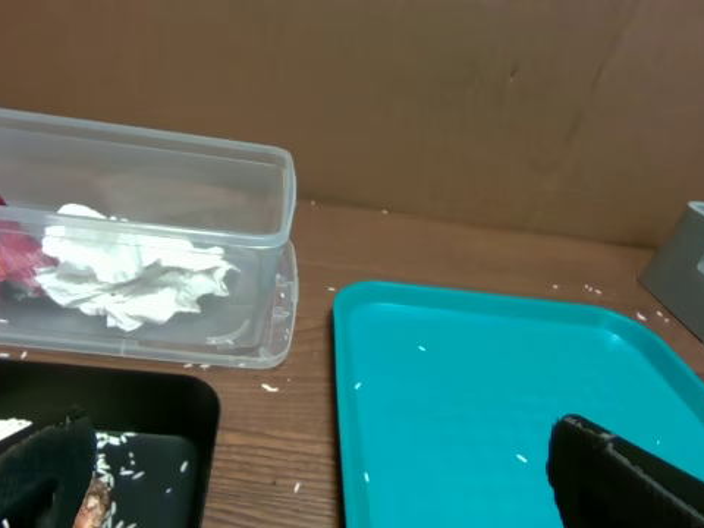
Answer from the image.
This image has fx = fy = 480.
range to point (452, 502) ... 10.7 in
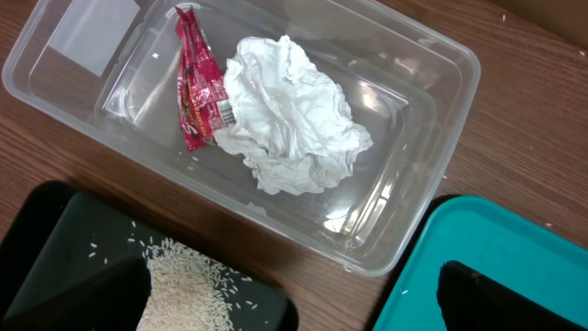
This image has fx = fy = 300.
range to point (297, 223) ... 12.3 in
